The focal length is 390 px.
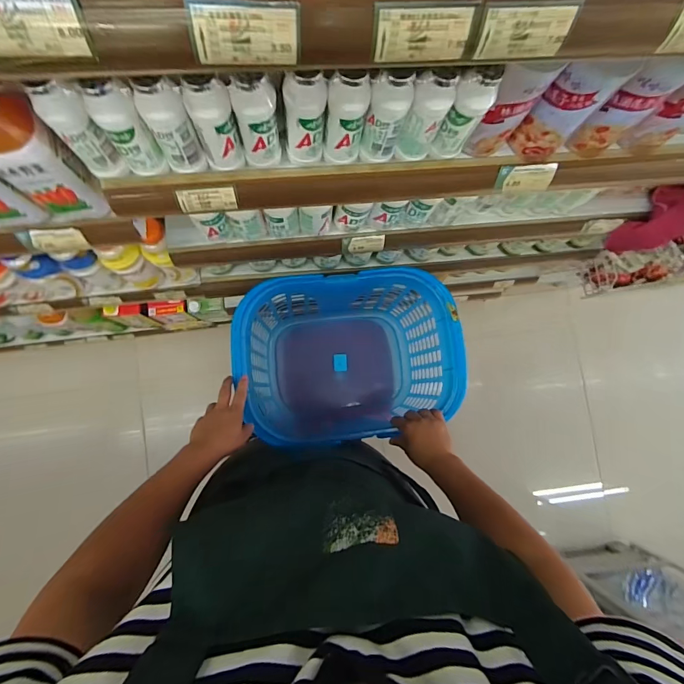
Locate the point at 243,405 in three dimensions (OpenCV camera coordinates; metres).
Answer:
(-0.159, 0.102, 0.632)

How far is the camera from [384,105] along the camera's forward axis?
1.106 feet

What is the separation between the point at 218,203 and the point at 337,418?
627 millimetres

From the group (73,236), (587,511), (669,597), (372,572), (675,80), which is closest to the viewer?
(372,572)

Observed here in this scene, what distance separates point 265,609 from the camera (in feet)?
0.781

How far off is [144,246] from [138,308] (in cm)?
41.1

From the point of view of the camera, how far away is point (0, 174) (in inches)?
13.95

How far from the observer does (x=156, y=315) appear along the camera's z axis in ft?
3.320

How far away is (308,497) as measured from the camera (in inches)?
13.15

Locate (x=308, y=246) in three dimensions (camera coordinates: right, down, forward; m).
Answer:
(-0.053, -0.153, 0.624)

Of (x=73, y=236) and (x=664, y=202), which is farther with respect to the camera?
(x=664, y=202)

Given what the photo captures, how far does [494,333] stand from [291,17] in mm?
1632

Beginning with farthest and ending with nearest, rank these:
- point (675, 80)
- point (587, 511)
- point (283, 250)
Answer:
point (587, 511) > point (283, 250) > point (675, 80)

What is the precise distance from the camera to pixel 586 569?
50.63 inches

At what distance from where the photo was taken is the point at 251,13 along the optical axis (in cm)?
22.2

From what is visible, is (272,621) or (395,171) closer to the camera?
(272,621)

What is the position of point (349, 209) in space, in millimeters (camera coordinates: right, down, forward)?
(11, -186, 547)

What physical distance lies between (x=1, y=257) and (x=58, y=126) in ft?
1.295

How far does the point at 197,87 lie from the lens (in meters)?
0.297

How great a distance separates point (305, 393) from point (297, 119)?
67.0 cm

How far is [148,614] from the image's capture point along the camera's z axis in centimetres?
23.3

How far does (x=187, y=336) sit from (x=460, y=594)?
1.244 metres

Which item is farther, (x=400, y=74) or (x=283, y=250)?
(x=283, y=250)
